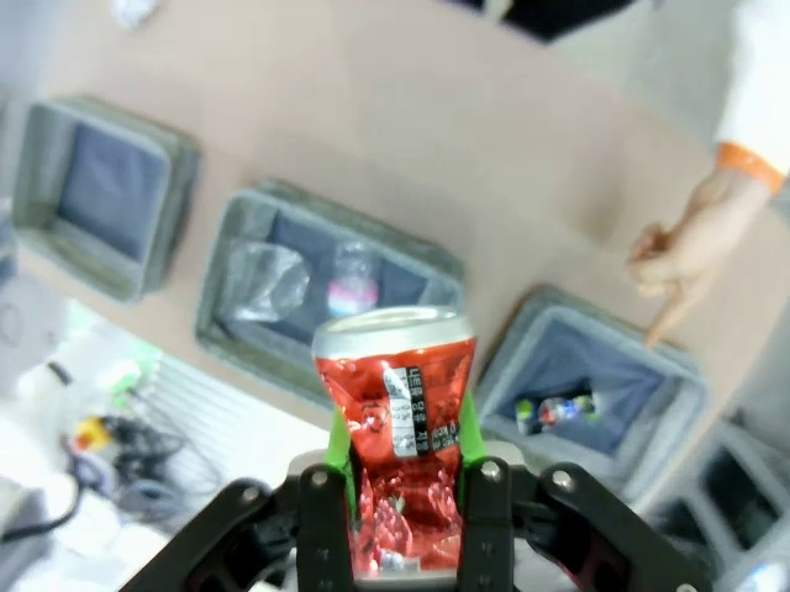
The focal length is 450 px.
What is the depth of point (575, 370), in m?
0.569
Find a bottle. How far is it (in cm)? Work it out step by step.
Location: (352, 295)
Edge pixels: (332, 278), (377, 280)
Size in the image = sqrt((377 - 332)^2 + (280 - 278)^2) = 45 px
Physical size: about 5.4 cm
Depth = focal length * physical size / size in the image = 450 * 5.4 / 45 = 54.0 cm
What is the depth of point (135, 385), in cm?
81.0
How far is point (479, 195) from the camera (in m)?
0.516
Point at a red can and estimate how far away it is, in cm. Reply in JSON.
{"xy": [393, 364], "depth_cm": 11.0}
